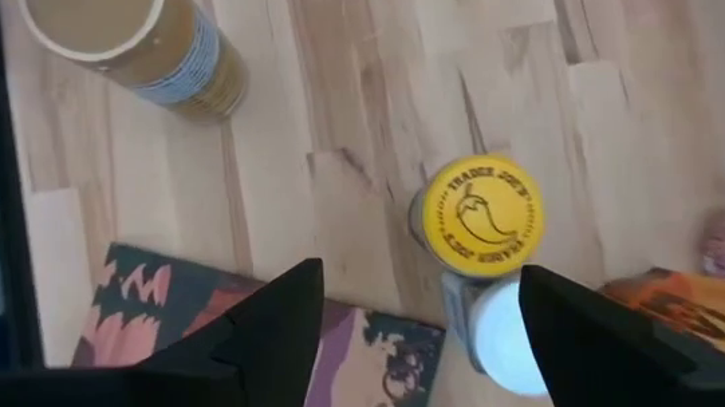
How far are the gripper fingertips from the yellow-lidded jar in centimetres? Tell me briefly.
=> approx 6.7 cm
